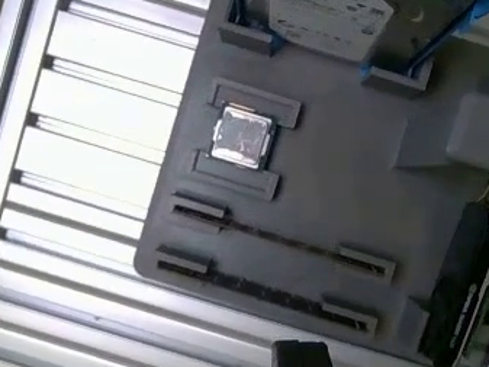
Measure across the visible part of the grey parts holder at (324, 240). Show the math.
True span ≈ 16.5 cm
Opposite edges: (290, 323), (363, 77)
Span in pixels = √((363 − 290)² + (323 − 77)²) = 257 px
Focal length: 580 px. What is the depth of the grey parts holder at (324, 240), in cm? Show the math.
Distance = focal length × true span / span in pixels = 580 × 16.5 / 257 = 37.2 cm
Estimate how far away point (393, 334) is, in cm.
37.4
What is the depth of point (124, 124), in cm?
37.6
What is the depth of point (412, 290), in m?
0.372
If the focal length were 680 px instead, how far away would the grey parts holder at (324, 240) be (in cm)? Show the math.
Distance = focal length × true span / span in pixels = 680 × 16.5 / 257 = 43.7 cm
